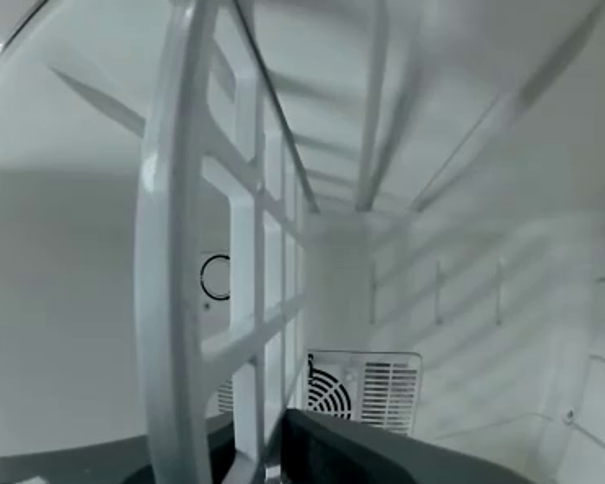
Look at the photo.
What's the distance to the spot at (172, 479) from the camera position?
30 mm
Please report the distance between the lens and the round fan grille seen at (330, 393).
200 mm
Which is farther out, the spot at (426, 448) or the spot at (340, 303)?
the spot at (340, 303)
